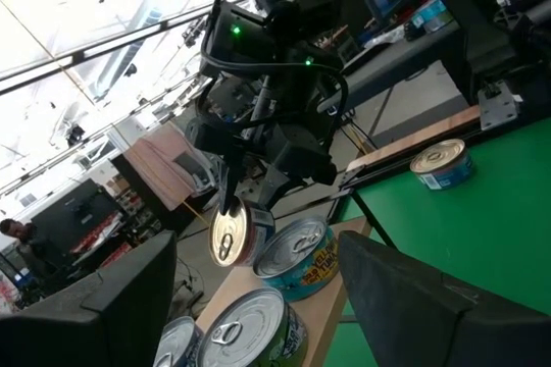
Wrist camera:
Input: In this image, how far are the gripper's fingertips from the gold-lidded tin near column 231, row 237?
Output: 10 in
